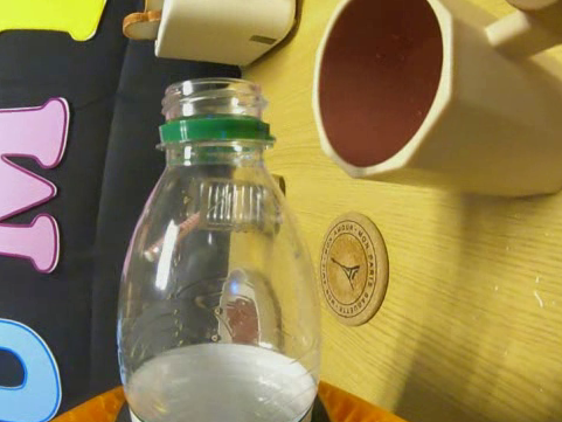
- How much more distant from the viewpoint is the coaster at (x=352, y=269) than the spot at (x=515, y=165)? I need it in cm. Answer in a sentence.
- The coaster at (x=352, y=269) sits 19.1 centimetres further back.
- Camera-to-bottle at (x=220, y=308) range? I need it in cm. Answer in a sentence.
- It's about 9.0 centimetres away.
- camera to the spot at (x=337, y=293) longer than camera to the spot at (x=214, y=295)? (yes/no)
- Yes.
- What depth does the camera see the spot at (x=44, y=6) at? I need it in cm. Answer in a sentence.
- Its depth is about 58.8 centimetres.
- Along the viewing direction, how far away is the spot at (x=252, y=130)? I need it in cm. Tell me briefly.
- Looks like 9.9 centimetres.
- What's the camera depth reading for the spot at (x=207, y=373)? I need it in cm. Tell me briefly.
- Maybe 8.7 centimetres.
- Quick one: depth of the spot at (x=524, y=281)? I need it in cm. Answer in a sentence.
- I'd say 16.5 centimetres.
